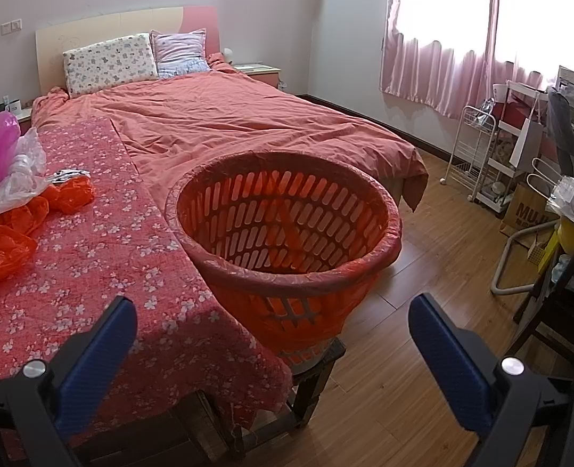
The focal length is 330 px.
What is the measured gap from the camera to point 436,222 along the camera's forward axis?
1.636 m

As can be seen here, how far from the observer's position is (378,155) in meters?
1.134

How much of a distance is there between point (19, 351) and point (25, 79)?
255.1 centimetres

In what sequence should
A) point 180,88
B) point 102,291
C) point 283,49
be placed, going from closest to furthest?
1. point 102,291
2. point 180,88
3. point 283,49

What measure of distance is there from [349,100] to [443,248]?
6.411ft

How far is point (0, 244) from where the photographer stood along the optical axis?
0.206 metres

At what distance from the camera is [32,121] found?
4.840 ft

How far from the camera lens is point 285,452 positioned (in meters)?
0.756

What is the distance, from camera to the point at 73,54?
5.344 ft

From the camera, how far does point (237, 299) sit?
301 mm

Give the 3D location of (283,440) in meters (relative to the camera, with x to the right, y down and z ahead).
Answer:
(-0.004, 0.580, 0.787)

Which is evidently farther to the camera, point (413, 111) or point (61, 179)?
point (413, 111)

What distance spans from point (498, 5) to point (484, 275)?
1.724 meters

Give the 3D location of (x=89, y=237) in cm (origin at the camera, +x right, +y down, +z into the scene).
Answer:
(-18.7, 0.7, 27.1)

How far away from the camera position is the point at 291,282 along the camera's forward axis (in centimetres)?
27.7

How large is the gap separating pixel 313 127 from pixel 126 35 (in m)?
1.740

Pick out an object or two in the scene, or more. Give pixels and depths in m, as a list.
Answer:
- basket [288, 228]: 0.547 m

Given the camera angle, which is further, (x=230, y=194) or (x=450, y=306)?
(x=450, y=306)
